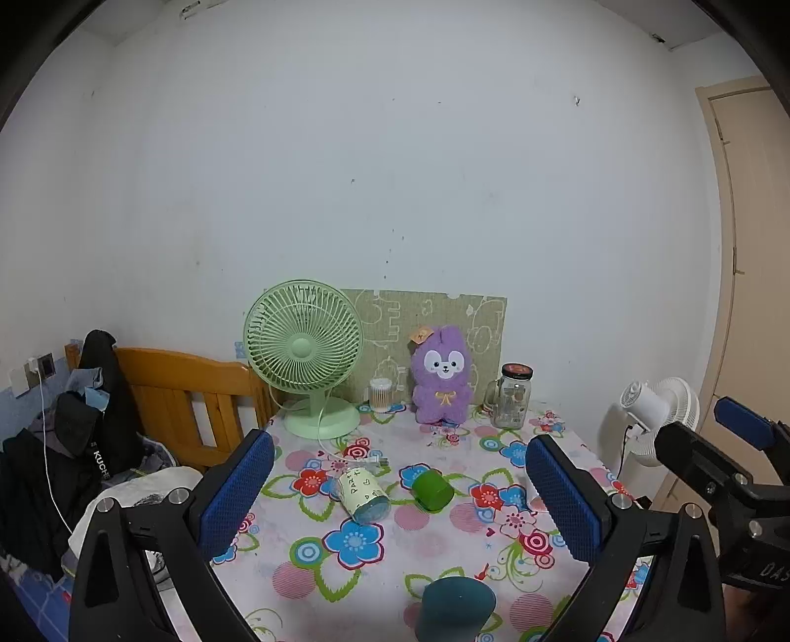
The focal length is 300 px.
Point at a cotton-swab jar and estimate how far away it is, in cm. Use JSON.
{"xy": [381, 395], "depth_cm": 71.4}
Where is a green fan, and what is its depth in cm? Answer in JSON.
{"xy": [306, 361], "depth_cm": 50.8}
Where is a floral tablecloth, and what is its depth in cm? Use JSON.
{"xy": [435, 539], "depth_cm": 36.2}
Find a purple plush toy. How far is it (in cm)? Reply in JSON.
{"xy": [442, 376], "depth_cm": 66.1}
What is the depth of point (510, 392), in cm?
63.3
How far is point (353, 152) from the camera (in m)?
0.60
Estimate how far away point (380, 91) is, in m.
0.56
